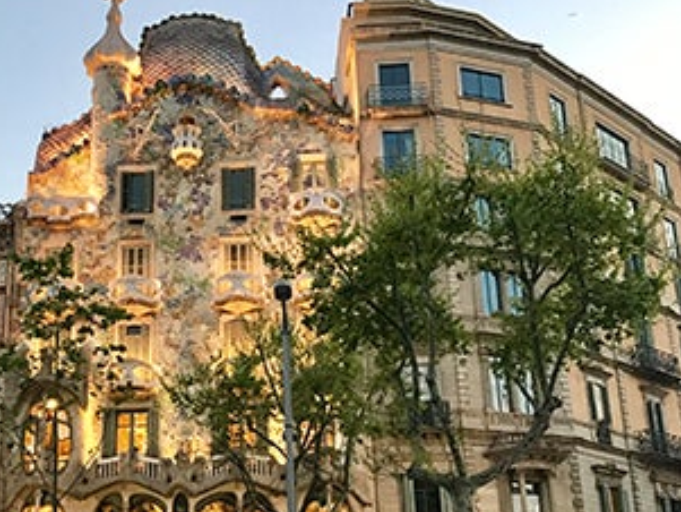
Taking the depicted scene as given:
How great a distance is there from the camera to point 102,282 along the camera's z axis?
31.8 metres

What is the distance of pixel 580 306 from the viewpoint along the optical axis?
17.9 m

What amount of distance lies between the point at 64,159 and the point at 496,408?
718 inches

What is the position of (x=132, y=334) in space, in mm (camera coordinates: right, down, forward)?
(-7026, 2603, 31076)

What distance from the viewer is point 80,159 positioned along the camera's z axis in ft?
115

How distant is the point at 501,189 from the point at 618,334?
378 cm

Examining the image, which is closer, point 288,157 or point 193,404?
point 193,404

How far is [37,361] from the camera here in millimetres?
28862

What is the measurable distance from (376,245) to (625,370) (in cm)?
1888

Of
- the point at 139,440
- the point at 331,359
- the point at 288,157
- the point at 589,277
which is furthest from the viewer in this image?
the point at 288,157

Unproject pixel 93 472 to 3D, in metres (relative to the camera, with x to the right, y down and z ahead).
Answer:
(-7.56, 6.64, 27.72)

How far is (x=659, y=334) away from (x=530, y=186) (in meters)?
21.3

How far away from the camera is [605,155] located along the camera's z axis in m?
38.1

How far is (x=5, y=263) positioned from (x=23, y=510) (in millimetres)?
9066

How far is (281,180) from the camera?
3402 centimetres

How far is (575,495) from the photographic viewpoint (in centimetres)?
3013

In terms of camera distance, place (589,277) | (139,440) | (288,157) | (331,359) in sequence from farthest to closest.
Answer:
(288,157), (139,440), (331,359), (589,277)

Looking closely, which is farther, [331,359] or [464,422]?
[464,422]

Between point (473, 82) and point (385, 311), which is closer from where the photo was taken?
point (385, 311)

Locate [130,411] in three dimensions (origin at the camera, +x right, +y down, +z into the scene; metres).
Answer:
(-6.85, 5.05, 29.79)

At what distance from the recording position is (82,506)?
27615 millimetres

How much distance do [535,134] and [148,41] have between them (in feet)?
50.8

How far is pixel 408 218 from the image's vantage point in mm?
17988
